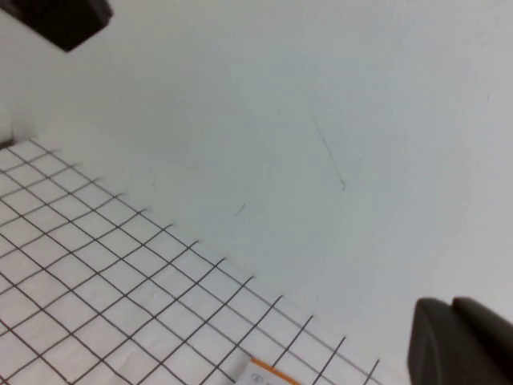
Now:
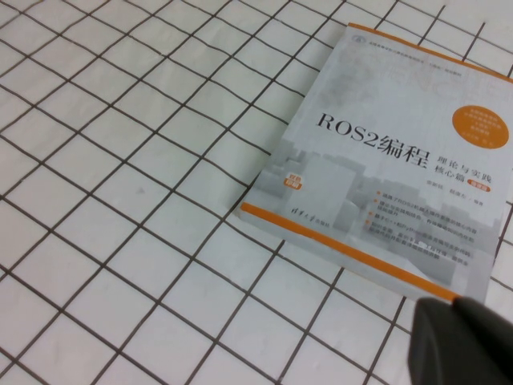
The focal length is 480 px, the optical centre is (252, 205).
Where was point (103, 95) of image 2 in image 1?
out of view
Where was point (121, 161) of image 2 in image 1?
out of view
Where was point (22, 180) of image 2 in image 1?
out of view
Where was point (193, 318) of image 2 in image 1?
out of view
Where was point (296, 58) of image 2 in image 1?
out of view
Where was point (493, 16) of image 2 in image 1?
[386, 356]
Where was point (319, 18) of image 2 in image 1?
[227, 345]
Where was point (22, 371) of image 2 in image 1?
out of view
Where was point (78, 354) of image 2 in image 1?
out of view
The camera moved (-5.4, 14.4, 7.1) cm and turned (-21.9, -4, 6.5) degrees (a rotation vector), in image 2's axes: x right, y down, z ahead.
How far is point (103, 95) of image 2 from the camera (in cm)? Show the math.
In image 1: out of view, so can't triangulate
Depth ≈ 43.1 cm
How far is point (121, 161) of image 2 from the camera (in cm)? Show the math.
In image 1: out of view, so can't triangulate
Depth ≈ 39.5 cm
